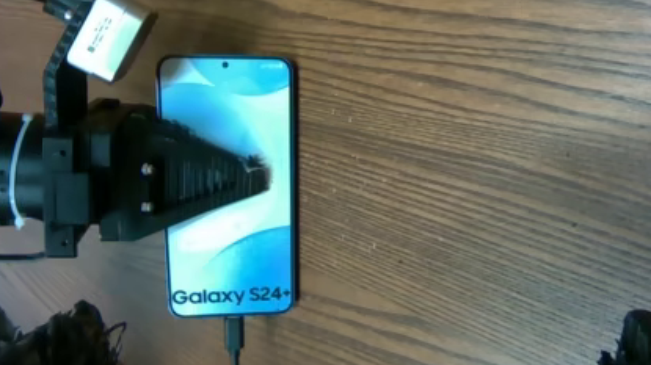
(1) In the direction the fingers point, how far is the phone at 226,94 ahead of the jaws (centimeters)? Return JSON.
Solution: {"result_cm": 20.4}
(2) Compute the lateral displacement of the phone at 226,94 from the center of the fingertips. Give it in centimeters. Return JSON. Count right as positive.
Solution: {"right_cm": -8.5}
